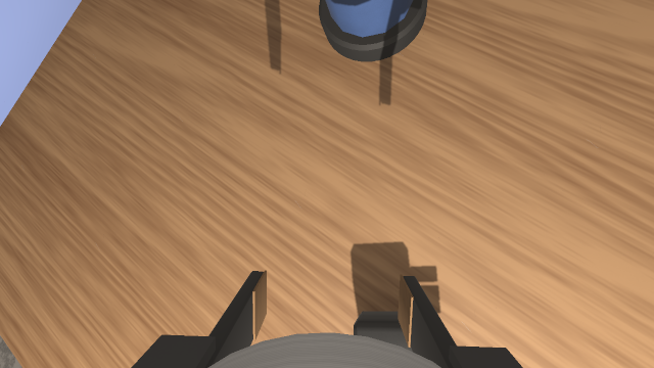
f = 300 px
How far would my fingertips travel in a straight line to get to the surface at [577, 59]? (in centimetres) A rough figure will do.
roughly 24 centimetres
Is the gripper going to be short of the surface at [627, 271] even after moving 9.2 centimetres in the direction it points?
Nope.
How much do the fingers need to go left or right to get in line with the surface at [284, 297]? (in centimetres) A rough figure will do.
Roughly 4 centimetres left.
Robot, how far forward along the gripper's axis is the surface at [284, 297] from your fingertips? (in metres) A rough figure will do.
0.09 metres more.
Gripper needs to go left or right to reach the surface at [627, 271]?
Right, I think.
